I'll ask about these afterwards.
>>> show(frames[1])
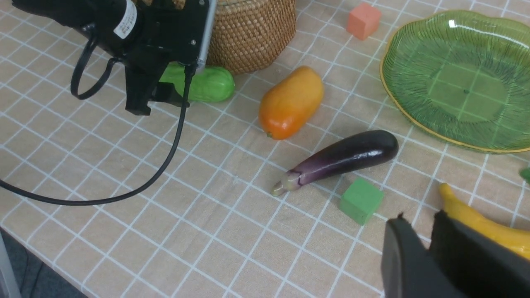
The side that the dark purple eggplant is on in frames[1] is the right.
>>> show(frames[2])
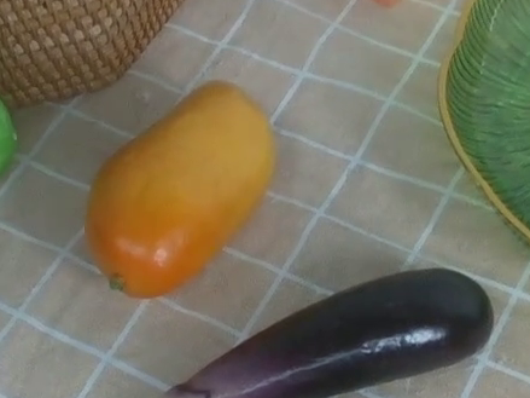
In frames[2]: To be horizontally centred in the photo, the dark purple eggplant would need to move left.
